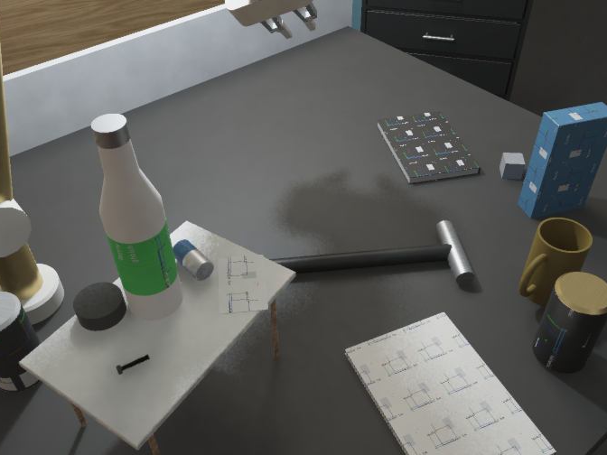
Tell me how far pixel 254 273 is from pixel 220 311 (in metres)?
0.067

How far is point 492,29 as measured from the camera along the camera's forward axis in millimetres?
2217

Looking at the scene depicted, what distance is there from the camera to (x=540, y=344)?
2.515ft

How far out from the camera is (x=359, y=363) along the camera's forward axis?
2.542 feet

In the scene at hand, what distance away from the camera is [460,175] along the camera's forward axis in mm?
1071

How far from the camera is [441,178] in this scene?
106.5 cm

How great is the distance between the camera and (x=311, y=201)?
1.027 m

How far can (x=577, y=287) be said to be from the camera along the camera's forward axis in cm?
71.4

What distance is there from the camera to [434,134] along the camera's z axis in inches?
44.91

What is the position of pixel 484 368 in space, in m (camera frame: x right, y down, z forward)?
(0.225, 0.176, 0.767)

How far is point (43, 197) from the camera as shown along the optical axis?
1047 mm

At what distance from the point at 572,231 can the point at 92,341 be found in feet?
2.050

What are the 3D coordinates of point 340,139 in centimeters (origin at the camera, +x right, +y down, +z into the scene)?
(7.1, -16.7, 116.1)

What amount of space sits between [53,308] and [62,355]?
9.56 inches

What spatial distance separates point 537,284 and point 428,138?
1.288ft

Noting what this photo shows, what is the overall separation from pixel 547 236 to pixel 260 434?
0.469m

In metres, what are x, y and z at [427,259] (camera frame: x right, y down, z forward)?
(0.182, 0.047, 0.902)

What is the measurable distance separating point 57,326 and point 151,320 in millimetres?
252
